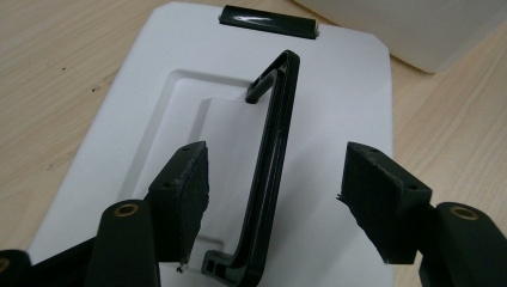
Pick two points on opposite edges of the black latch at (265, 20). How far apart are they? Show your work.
True span ~ 7.1 cm
Endpoints: (221, 13), (317, 30)
Span in the image = sqrt((317 - 221)**2 + (30 - 13)**2) = 97 px
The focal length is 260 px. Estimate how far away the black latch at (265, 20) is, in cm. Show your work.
Depth = focal length * true span / span in the image = 260 * 7.1 / 97 = 19.0 cm
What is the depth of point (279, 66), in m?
0.136
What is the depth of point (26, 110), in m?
0.187
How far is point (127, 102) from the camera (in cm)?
16.3
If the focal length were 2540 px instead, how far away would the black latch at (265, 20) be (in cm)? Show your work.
Depth = focal length * true span / span in the image = 2540 * 7.1 / 97 = 185.9 cm
